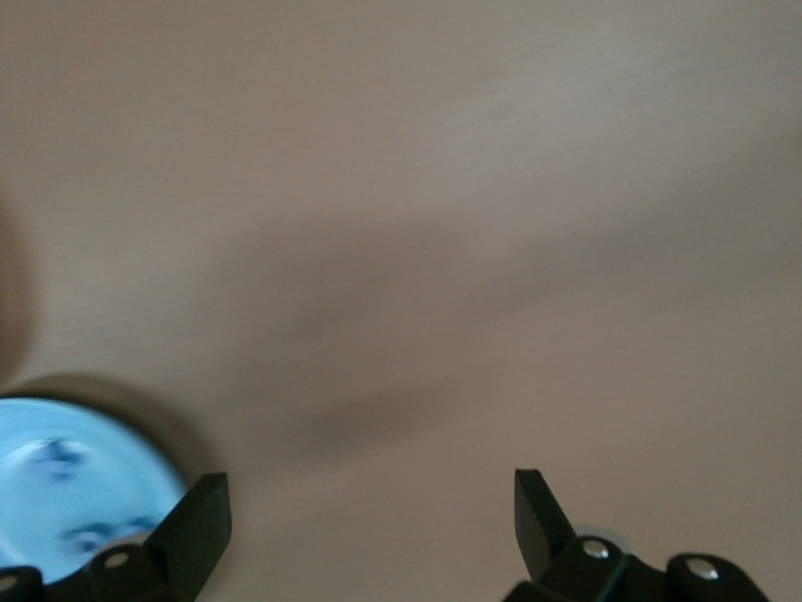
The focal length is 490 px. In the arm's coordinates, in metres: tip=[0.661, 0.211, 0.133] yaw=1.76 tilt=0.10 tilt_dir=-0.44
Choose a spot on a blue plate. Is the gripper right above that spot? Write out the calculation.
Blue plate: at (88, 483)
Where the gripper would land: (396, 356)
Gap right in the image ≈ -0.206 m
Gap up in the image ≈ -0.086 m
Image right, in the arm's axes = (cos(yaw), sin(yaw)) = (cos(1.76), sin(1.76)) = (-0.188, 0.982)
Image up, in the arm's axes = (-sin(yaw), cos(yaw)) = (-0.982, -0.188)
Move = gap right × image right + gap up × image up = -0.206 × (-0.188, 0.982) + (-0.086) × (-0.982, -0.188) = (0.123, -0.186) m
Goal = tip + move = (0.661, 0.211) + (0.123, -0.186) = (0.784, 0.025) m
Length of the move = √(0.123² + (-0.186)²) = 0.223 m
Lined up (within 0.02 m)? 0.223 ≥ 0.02, so no
